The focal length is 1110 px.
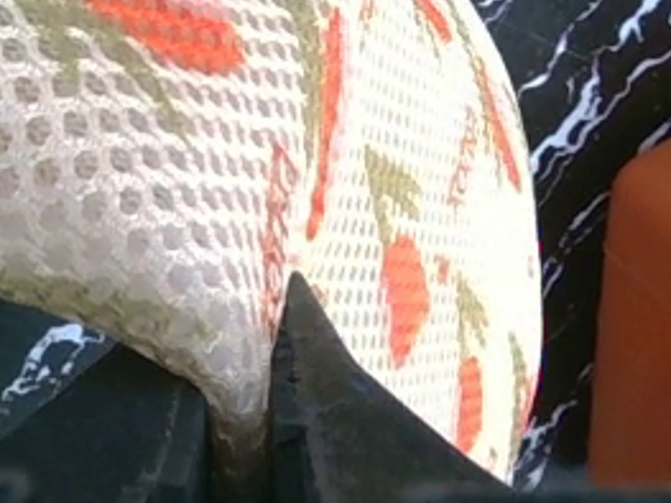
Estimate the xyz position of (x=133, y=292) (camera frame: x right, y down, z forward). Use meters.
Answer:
(-0.018, 0.004, 0.100)

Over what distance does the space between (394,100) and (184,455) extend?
3.91 inches

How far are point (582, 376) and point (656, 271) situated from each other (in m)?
0.111

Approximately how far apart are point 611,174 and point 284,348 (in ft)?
1.384

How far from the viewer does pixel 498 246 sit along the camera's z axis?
0.740 ft

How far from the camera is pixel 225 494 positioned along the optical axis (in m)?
0.100

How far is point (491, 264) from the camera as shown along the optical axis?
0.222 meters

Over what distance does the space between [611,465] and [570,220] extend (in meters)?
0.143

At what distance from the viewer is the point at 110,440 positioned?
3.46 inches

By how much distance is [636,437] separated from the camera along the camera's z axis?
0.537 m

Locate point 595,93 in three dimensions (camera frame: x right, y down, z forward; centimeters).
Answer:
(11.0, -6.8, 47.6)

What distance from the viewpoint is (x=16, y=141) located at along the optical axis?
0.094m

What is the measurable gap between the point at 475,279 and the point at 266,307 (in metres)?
0.107

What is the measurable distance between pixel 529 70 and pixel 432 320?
274mm

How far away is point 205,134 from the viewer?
10.7cm

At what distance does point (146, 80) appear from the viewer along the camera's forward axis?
104 millimetres

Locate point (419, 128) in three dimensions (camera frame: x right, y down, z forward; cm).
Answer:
(1.4, -2.1, 18.6)

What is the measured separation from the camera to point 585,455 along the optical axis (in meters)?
0.622
